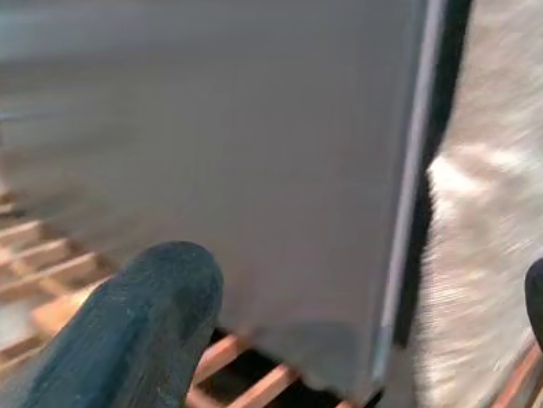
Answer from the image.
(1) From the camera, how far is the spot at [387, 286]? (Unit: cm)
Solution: The depth is 27.7 cm.
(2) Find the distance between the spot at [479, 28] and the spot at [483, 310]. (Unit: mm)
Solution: My estimate is 137 mm.
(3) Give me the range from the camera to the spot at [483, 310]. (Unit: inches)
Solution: Its depth is about 10.5 in.
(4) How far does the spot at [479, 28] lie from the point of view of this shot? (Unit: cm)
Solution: Looks like 21.2 cm.
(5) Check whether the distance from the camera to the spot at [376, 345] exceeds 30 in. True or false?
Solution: False
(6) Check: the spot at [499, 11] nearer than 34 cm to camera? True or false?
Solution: True
